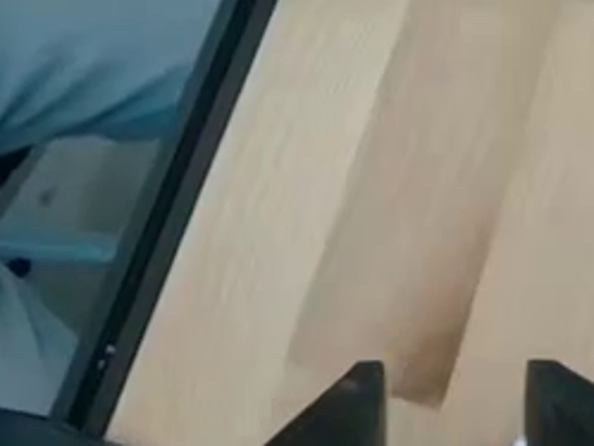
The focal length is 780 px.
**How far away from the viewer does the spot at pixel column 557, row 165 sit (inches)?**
9 inches.

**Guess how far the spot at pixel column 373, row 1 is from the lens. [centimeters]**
25 centimeters.

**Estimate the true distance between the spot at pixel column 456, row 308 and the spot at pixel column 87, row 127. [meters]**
0.50 meters.

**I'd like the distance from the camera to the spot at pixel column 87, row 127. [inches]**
26 inches.

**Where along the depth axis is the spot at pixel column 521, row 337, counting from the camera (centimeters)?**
20 centimeters.

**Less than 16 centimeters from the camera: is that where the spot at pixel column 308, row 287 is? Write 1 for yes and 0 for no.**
0

